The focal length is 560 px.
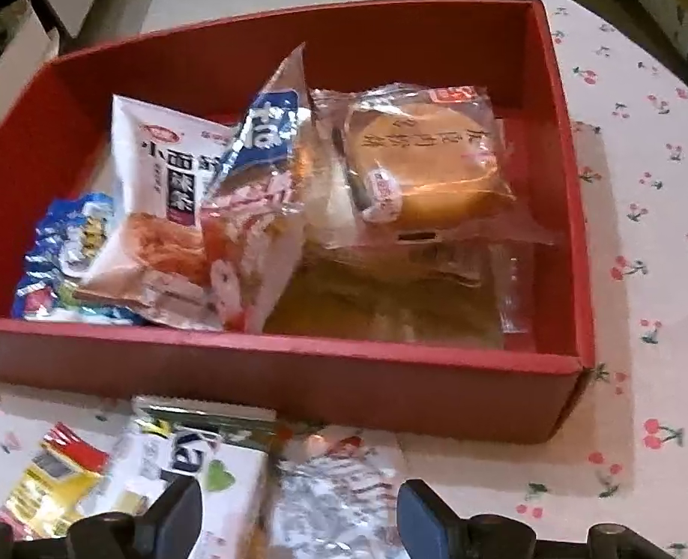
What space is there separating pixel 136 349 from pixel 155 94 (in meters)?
0.194

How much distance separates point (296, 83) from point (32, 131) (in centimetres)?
17.4

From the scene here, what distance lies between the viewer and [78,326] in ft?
0.564

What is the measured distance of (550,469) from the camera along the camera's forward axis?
184mm

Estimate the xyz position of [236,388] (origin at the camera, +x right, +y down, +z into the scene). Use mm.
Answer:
(-37, 37, 188)

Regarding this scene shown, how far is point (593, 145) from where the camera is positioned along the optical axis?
0.264m

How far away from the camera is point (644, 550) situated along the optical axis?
2.91 inches

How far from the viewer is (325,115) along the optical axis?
21.7 centimetres

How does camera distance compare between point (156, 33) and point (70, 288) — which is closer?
point (70, 288)

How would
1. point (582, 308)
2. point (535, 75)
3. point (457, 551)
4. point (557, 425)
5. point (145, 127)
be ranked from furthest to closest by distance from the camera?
point (145, 127)
point (535, 75)
point (557, 425)
point (582, 308)
point (457, 551)

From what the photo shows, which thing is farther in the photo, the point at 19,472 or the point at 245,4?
the point at 245,4

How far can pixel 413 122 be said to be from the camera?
0.645 feet

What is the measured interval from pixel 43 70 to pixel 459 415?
0.987ft

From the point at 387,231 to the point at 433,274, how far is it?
0.114ft

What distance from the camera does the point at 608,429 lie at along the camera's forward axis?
0.187 meters

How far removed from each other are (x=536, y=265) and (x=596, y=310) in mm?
34

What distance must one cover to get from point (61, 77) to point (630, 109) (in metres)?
0.332

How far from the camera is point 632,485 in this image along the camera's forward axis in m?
0.174

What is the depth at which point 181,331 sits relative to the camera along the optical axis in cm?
16.2

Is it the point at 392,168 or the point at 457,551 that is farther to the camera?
the point at 392,168

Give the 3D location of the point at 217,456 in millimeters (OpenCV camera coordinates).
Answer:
(-44, 62, 185)

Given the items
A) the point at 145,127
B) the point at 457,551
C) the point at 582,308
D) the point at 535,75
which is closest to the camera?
the point at 457,551

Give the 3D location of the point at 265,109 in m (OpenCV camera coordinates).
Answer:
(-0.031, -0.071, 0.222)
